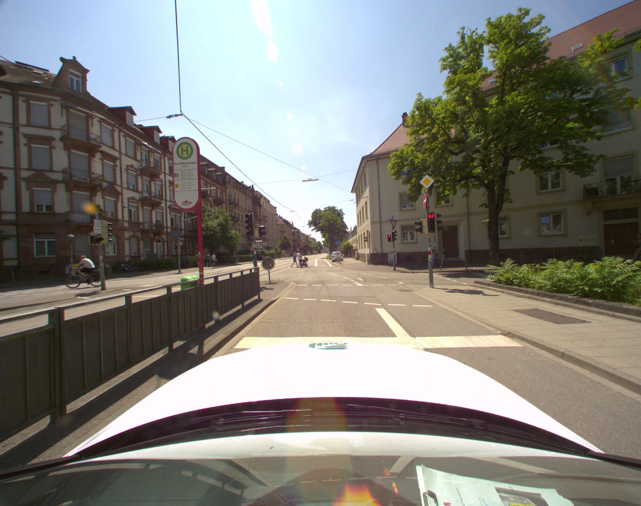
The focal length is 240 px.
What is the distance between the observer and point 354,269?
2093 cm

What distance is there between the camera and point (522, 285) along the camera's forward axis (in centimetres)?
760

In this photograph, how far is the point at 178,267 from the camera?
25146 mm

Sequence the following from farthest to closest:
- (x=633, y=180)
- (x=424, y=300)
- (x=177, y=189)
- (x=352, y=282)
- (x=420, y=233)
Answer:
(x=633, y=180), (x=352, y=282), (x=420, y=233), (x=424, y=300), (x=177, y=189)

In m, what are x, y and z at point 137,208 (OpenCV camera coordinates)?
(-21.60, -4.89, 27.69)

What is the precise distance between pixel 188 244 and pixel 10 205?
61.3 ft

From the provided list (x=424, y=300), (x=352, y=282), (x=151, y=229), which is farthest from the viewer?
(x=151, y=229)

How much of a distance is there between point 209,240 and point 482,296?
117 ft

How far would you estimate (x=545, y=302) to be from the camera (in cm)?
623

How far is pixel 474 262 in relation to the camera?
19.4 metres

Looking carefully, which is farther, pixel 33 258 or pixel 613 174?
pixel 33 258

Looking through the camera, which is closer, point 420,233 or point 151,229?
point 420,233

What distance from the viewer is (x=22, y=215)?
19.8m

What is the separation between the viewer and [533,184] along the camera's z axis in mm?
17363

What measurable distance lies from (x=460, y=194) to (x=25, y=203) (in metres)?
36.1

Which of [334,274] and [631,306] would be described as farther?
[334,274]

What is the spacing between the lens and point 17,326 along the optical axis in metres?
5.71

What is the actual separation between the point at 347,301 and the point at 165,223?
33597mm

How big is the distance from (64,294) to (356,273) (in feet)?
49.5

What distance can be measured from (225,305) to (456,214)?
20.4 m

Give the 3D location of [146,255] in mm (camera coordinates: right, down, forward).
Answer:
(-20580, 389, 27652)

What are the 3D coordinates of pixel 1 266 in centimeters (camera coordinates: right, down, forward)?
(-2591, 117, 1920)

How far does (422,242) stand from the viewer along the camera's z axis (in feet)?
70.6
